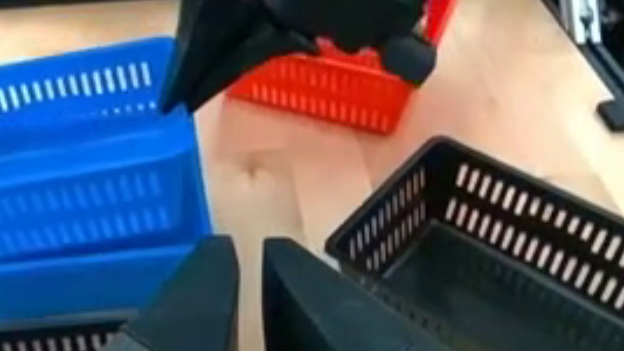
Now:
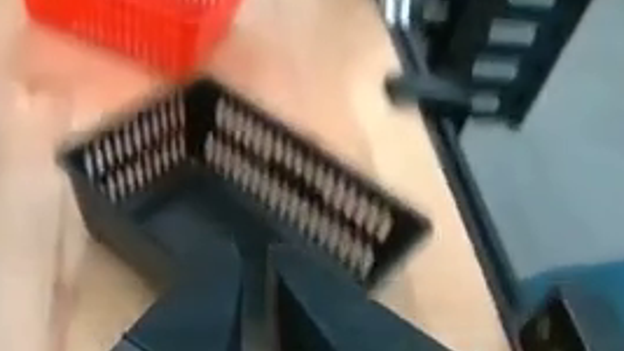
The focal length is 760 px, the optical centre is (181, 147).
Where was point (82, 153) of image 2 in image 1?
[347, 237]
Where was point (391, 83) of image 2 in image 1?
[604, 109]
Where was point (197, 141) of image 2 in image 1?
[439, 205]
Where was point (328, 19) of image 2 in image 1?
[515, 49]
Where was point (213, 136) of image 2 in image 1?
[457, 199]
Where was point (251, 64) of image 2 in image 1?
[453, 108]
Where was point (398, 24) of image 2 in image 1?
[590, 44]
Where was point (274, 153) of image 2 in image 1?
[525, 208]
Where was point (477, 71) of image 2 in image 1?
out of view
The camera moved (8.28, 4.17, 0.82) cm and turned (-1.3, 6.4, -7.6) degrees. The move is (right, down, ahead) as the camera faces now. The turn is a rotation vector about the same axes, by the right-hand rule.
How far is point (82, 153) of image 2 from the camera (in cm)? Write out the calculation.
Match in image 1: (347, 237)
Lens distortion: small
Corrected for the turn = (347, 237) rotated by (1.3, -6.4, 7.6) degrees = (248, 233)
Shift in x = 248 − 82 = 166 px
Pixels from centre = 248 − 181 = 67 px
Depth = (focal length × move right − pixels from centre × move ahead) ÷ shift = (760 × 8.28 − 67 × 0.82) ÷ 166 = (6292.8 − 54.94) ÷ 166 = 6237.86 ÷ 166 = 37.6 cm
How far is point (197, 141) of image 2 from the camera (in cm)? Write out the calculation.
Match in image 1: (439, 205)
Lens distortion: small
Corrected for the turn = (439, 205) rotated by (1.3, -6.4, 7.6) degrees = (339, 213)
Shift in x = 339 − 197 = 142 px
Pixels from centre = 339 − 181 = 158 px
Depth = (focal length × move right − pixels from centre × move ahead) ÷ shift = (760 × 8.28 − 158 × 0.82) ÷ 142 = (6292.8 − 129.56) ÷ 142 = 6163.24 ÷ 142 = 43.4 cm
